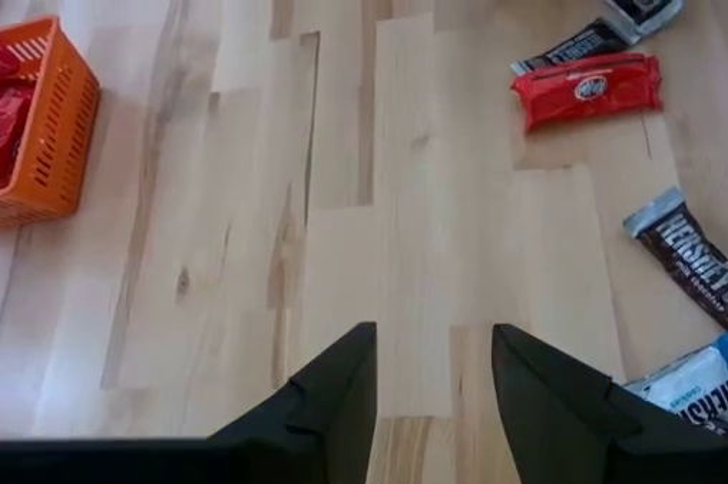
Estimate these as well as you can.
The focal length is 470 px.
In the wrist camera, up or down from the end effector centerline, how far is the blue-and-white candy @ (700,394)? I need it in inches. No need to be exact. Spell it out. Answer: Down by three inches
Along the gripper's pointing direction, would the blue-and-white candy @ (700,394) lie beyond a 6 inches advance? Answer: No
What lateral offset separates the dark bar @ (712,272) from the gripper's fingertips? I need it in inches. No need to be exact. Spell it out. Answer: Right by six inches
Where is the blue-and-white candy @ (700,394) left-right relative to the gripper fingers, and how far? I need it in inches. No need to be exact. Spell it out. Answer: Right by five inches
For this image, determine the depth of the dark bar @ (712,272). I need it in inches. No need to be exact. Spell it out. Answer: Nine inches
